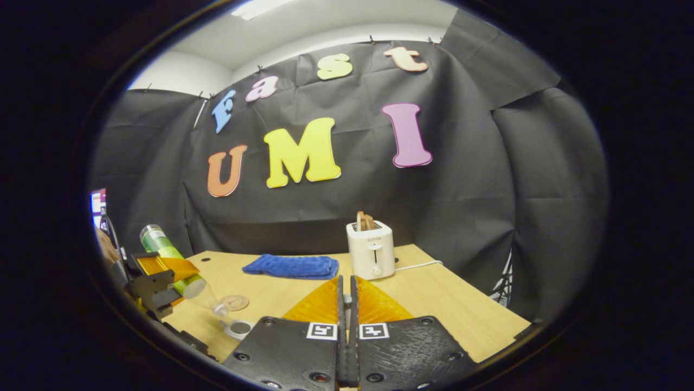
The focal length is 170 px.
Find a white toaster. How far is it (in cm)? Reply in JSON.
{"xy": [370, 242], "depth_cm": 43.4}
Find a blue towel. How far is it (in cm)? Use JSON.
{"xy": [307, 267], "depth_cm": 53.2}
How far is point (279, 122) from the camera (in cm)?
73.1
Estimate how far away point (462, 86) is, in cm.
49.6
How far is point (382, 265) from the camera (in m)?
0.437
